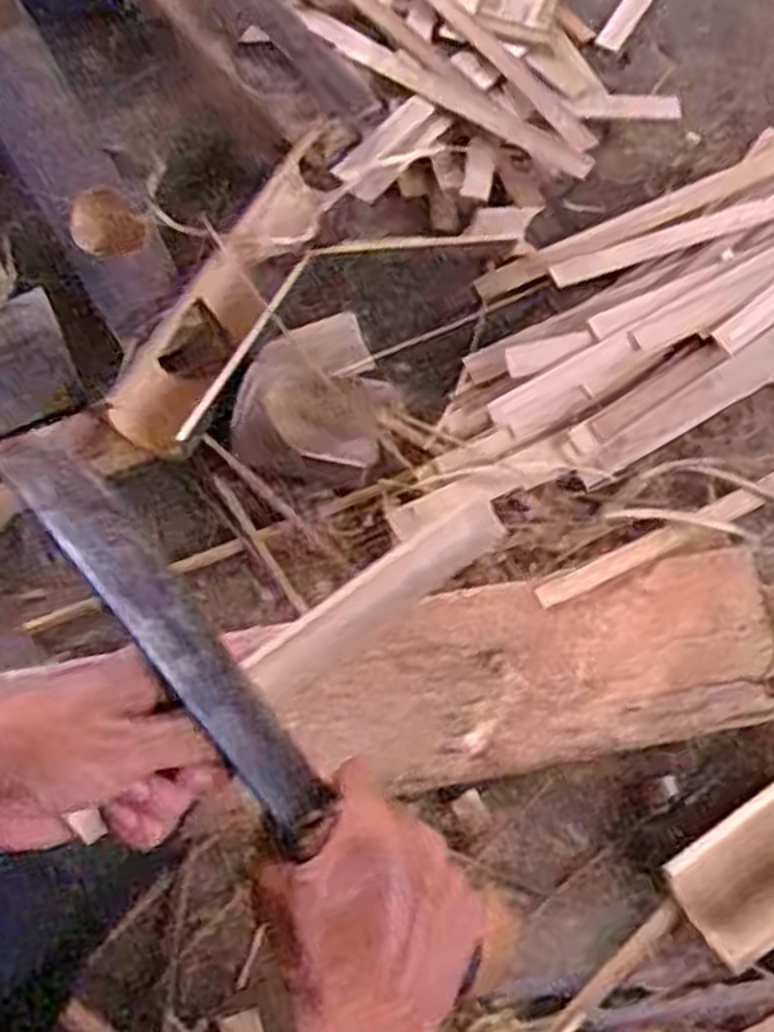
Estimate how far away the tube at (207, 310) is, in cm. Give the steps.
Endpoints: (325, 129), (122, 437)
Physical span ~ 26.8 cm
Span in the image = sqrt((325 - 122)**2 + (437 - 129)**2) = 369 px
Focal length ~ 1000 px
Distance = focal length * physical span / span in the image = 1000 * 26.8 / 369 = 72.6 cm
